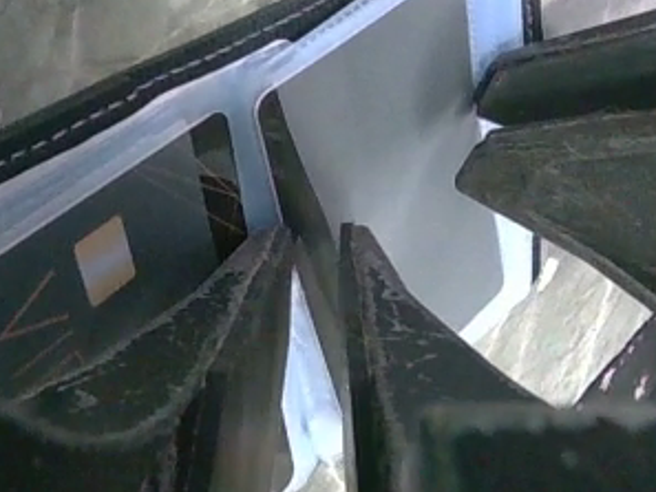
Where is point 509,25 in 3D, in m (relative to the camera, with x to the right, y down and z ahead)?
(0.038, -0.047, 0.179)

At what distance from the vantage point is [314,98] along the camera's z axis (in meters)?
0.145

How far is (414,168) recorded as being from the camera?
171mm

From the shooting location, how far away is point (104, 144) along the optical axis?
119 mm

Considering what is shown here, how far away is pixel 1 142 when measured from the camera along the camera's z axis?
11.0cm

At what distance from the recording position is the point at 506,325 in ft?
0.795

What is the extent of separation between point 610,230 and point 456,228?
43 mm

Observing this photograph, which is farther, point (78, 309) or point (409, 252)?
point (409, 252)

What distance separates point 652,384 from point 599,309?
9.0cm

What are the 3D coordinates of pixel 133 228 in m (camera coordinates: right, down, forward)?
(-0.028, -0.003, 0.126)

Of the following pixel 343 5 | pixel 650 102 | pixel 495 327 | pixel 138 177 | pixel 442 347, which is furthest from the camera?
pixel 495 327

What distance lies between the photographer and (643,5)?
0.763 ft

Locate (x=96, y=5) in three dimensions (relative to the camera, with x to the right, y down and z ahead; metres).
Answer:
(-0.031, -0.032, 0.114)

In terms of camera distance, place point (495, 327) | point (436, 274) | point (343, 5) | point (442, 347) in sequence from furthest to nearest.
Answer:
point (495, 327), point (436, 274), point (343, 5), point (442, 347)

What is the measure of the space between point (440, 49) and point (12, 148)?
86mm

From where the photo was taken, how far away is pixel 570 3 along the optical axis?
203 millimetres

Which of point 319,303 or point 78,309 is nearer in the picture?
point 78,309

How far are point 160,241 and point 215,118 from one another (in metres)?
0.020

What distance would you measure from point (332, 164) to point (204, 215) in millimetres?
29

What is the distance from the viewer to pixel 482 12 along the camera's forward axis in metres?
0.170

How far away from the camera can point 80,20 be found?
0.113 meters

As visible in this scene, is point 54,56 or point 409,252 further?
point 409,252

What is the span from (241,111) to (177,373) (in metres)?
0.057
